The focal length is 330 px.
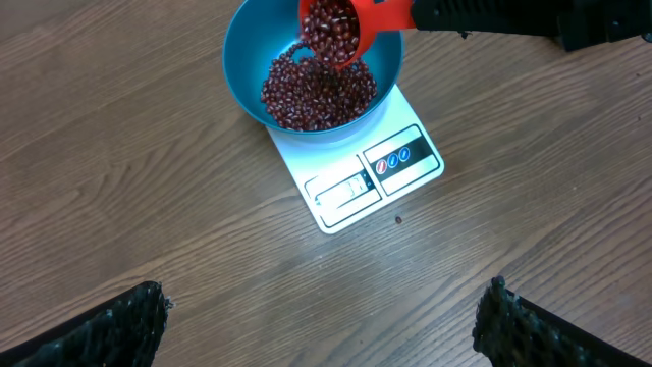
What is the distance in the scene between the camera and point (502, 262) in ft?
1.148

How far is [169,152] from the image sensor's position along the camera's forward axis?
405 mm

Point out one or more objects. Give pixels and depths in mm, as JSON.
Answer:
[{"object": "scale", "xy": [356, 184], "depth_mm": 360}]

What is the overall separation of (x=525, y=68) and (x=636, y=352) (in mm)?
318

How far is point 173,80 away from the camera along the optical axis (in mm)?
425

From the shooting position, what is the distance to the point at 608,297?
336mm

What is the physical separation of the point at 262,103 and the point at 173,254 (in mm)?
200

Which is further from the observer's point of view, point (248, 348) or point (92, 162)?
point (92, 162)

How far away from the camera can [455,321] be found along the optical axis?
342 millimetres

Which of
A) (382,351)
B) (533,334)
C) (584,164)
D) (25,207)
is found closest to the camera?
(533,334)

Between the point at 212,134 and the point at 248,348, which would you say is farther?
the point at 212,134

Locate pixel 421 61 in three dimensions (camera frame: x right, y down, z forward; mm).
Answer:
(114, -150, 403)

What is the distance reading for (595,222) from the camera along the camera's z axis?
0.351 meters

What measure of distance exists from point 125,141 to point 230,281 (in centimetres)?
22.3

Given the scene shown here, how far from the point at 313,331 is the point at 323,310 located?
0.080ft

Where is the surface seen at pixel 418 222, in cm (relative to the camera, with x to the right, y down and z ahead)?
(9.9, 4.2, 36.5)

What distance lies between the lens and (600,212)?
352 mm

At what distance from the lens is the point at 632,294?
0.335 metres
